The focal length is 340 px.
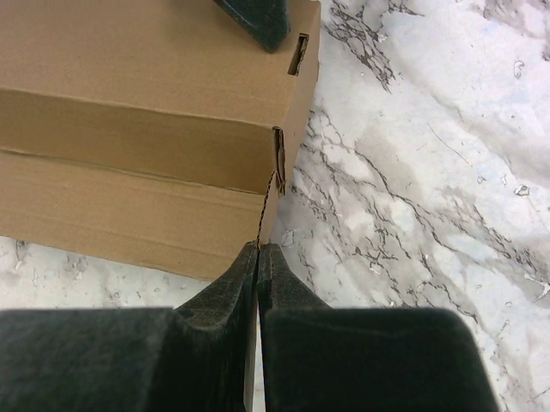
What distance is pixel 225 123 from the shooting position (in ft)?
0.42

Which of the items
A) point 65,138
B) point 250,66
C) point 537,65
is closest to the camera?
point 250,66

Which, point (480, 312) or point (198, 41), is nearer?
point (198, 41)

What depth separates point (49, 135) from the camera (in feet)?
0.54

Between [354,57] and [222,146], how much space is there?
5.29 inches

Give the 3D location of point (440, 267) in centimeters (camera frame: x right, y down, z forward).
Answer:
(9.7, 3.6, 20.0)

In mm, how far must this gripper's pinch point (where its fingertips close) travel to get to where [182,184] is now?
55

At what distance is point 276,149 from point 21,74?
116 mm

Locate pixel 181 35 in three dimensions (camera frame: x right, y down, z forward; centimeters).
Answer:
(-4.2, -7.5, 14.7)

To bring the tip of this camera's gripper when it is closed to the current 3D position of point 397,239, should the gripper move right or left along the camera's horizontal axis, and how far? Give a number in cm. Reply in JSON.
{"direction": "right", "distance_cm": 8.0}

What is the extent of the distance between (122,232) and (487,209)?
20.8 centimetres

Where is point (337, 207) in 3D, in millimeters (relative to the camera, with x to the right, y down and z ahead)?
(38, 0, 210)

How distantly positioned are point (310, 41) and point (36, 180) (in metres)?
0.16

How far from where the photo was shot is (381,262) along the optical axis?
20.3cm

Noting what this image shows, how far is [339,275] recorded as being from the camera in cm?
20.4

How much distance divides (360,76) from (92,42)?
0.509ft

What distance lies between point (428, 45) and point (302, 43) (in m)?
0.12

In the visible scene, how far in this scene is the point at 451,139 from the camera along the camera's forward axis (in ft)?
0.69

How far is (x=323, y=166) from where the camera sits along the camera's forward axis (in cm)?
21.4

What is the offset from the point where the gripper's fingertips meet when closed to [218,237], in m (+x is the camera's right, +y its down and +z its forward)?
(-0.021, -0.004, 0.015)

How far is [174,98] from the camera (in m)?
0.13

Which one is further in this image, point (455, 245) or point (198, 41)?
point (455, 245)

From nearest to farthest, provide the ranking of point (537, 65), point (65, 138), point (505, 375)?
point (65, 138) → point (505, 375) → point (537, 65)

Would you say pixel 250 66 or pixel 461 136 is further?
pixel 461 136

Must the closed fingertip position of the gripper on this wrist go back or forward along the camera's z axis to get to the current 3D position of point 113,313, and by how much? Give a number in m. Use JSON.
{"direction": "back", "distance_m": 0.115}

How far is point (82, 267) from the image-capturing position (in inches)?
8.64

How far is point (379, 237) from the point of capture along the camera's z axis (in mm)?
205
